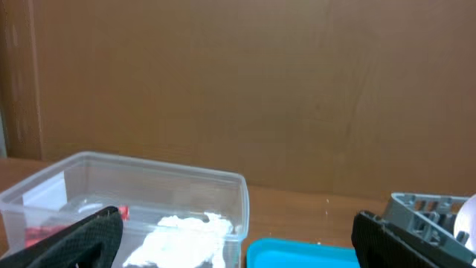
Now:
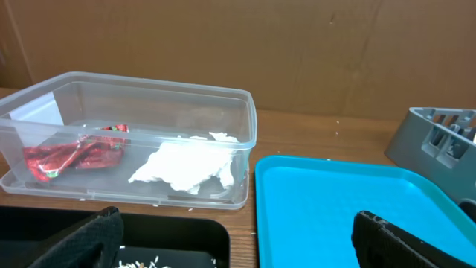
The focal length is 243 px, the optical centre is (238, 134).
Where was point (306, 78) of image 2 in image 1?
[296, 159]
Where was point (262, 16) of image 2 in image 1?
[256, 106]
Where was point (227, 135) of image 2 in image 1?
[221, 216]
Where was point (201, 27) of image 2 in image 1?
[202, 113]
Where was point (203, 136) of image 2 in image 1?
[198, 217]
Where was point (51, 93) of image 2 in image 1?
[62, 172]
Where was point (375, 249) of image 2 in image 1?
on the gripper
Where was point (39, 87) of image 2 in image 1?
[52, 167]
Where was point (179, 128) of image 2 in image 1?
[175, 206]
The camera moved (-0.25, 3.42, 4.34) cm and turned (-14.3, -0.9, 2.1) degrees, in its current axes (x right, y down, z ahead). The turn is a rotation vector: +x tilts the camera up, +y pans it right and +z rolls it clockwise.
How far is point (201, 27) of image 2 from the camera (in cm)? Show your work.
In image 1: (202, 113)
Lens distortion: small
Corrected for the turn = (202, 113) rotated by (14.3, 0.9, -2.1) degrees = (202, 51)
Parallax in y = 51 - 27 = 24 px
Pixels from centre = 51 - 134 = -83 px
Depth = (focal length · move down - pixels from centre · move ahead) / parallax = (243 · 3.42 - (-83) · 4.34) / 24 = (831.06 - (-360.22)) / 24 = 1191.28 / 24 = 49.6 cm
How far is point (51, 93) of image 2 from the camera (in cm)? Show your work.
In image 1: (62, 172)
Lens distortion: small
Corrected for the turn = (62, 172) rotated by (14.3, 0.9, -2.1) degrees = (70, 117)
Parallax in y = 117 - 93 = 24 px
Pixels from centre = 117 - 134 = -17 px
Depth = (focal length · move down - pixels from centre · move ahead) / parallax = (243 · 3.42 - (-17) · 4.34) / 24 = (831.06 - (-73.78)) / 24 = 904.84 / 24 = 37.7 cm
